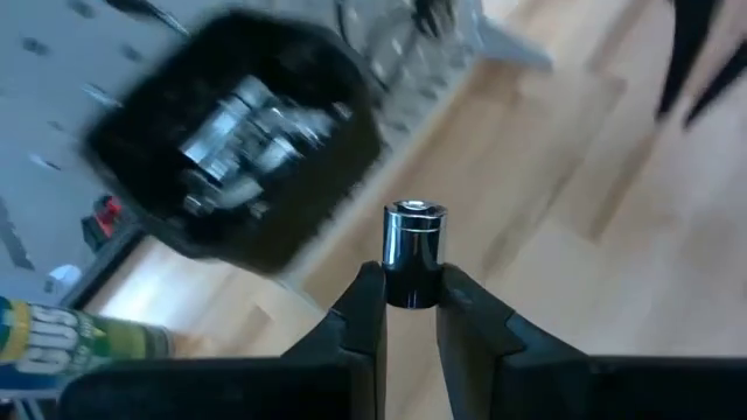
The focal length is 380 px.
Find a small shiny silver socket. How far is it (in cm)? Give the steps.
Pixel: (414, 250)
Endpoints: (406, 307), (416, 201)
Size in the image = √((416 − 406)² + (307 − 201)²) = 106 px
Actual size ≈ 2.6 cm
Depth = focal length × actual size / size in the image = 380 × 2.6 / 106 = 9.3 cm
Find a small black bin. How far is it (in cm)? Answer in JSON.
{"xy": [235, 145], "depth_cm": 19.6}
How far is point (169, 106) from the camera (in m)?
0.190
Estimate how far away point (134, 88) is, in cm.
18.4
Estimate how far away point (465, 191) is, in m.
0.346
